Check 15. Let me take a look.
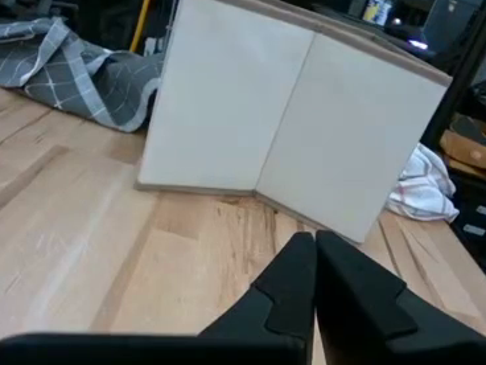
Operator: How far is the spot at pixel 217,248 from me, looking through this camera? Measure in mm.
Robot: 397 millimetres
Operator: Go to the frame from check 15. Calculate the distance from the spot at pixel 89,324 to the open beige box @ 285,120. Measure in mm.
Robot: 287 millimetres
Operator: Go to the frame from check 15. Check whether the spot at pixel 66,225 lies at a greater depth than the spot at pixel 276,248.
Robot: Nope
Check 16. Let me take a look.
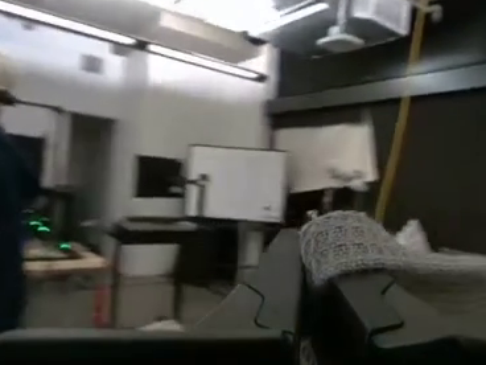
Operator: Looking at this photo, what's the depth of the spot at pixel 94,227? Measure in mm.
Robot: 4484 millimetres
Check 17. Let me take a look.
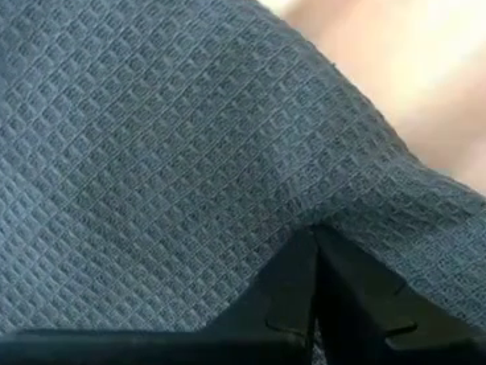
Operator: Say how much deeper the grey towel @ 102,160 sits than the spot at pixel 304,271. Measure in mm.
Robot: 32 millimetres
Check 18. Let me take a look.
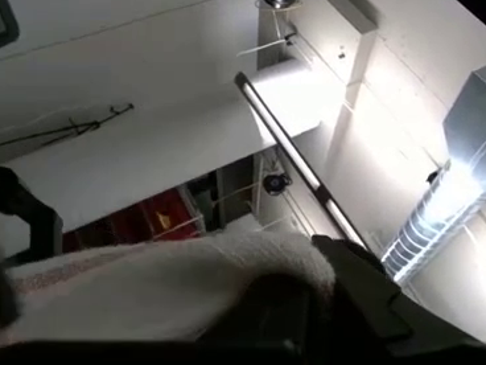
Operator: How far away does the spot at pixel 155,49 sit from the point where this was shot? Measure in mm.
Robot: 2852 millimetres
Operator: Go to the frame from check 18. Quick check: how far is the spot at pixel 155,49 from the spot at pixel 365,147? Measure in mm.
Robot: 1649 millimetres
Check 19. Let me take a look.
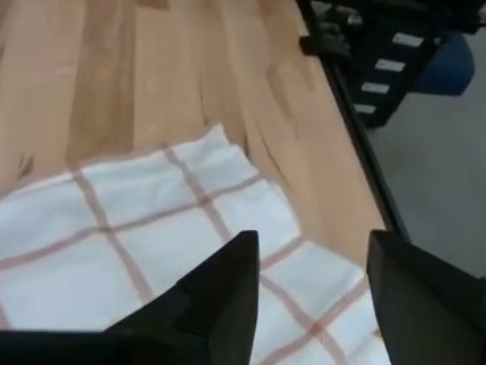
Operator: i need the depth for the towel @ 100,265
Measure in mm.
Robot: 245 millimetres
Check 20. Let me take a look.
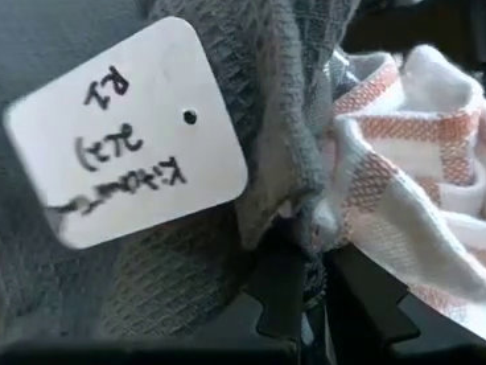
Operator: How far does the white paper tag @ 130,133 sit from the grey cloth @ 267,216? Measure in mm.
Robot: 35 millimetres
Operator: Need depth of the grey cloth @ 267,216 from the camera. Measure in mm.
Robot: 92 millimetres
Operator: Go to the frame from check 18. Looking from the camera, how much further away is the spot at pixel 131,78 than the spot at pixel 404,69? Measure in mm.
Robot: 529 millimetres
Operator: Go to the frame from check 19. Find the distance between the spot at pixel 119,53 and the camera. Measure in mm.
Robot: 369 millimetres
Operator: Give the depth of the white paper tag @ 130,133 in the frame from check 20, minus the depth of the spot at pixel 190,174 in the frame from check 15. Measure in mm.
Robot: -375 millimetres
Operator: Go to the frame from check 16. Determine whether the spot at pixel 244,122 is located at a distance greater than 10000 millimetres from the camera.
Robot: Nope
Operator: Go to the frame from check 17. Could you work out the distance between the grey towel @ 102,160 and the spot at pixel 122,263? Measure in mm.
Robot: 27 millimetres
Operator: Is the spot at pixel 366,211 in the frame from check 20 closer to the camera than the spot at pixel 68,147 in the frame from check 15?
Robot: Yep
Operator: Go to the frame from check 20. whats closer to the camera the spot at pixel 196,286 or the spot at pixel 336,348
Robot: The spot at pixel 336,348
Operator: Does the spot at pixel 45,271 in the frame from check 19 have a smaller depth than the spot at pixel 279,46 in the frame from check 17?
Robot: Nope
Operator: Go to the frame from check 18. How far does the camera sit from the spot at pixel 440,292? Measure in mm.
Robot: 3029 millimetres
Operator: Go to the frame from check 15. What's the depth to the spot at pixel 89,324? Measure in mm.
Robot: 283 millimetres
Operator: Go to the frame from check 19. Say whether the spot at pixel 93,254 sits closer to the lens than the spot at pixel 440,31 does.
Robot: Yep
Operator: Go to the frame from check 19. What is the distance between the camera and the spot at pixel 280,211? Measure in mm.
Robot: 290 millimetres
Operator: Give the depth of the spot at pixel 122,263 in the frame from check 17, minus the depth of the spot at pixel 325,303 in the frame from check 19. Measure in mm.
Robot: -138 millimetres
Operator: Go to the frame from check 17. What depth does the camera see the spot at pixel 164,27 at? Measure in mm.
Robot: 108 millimetres
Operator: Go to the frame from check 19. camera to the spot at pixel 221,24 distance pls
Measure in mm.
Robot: 438 millimetres
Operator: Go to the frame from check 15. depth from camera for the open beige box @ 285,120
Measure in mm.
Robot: 471 millimetres
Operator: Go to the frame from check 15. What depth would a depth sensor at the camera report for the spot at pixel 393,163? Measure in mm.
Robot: 446 millimetres
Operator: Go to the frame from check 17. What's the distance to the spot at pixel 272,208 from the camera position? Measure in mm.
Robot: 105 millimetres
